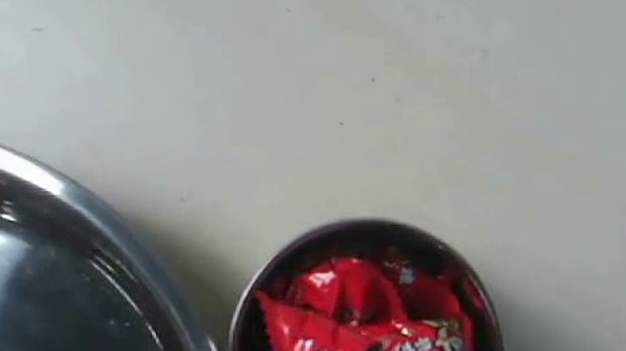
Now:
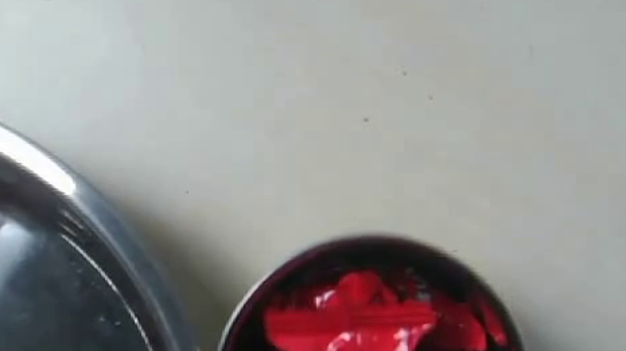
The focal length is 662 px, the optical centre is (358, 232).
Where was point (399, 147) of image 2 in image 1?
[373, 148]
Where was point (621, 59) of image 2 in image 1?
[566, 60]
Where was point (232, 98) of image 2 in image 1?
[217, 112]
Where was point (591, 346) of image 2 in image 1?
[554, 316]
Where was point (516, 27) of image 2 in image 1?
[472, 35]
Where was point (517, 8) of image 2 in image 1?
[472, 18]
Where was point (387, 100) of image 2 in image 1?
[359, 106]
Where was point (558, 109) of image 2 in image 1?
[513, 107]
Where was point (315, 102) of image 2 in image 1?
[295, 112]
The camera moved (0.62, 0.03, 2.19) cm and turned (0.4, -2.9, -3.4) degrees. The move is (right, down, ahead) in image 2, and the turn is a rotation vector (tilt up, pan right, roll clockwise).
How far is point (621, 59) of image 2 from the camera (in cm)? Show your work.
Same point in image 1: (566, 60)
Lens distortion: small
Without the rotation = (566, 60) rotated by (-0.4, 2.9, 3.4) degrees = (613, 76)
Shift in y = 76 - 59 = 17 px
Pixels from centre = 76 - 232 = -156 px
Depth = (focal length * move down - pixels from centre * move ahead) / shift = (662 * 0.03 - (-156) * 2.19) / 17 = (19.86 - (-341.64)) / 17 = 361.5 / 17 = 21.3 cm
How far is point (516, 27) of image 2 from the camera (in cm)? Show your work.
Same point in image 1: (472, 35)
Lens distortion: small
Without the rotation = (472, 35) rotated by (-0.4, 2.9, 3.4) degrees = (518, 46)
Shift in y = 46 - 27 = 19 px
Pixels from centre = 46 - 232 = -186 px
Depth = (focal length * move down - pixels from centre * move ahead) / shift = (662 * 0.03 - (-186) * 2.19) / 19 = (19.86 - (-407.34)) / 19 = 427.2 / 19 = 22.5 cm
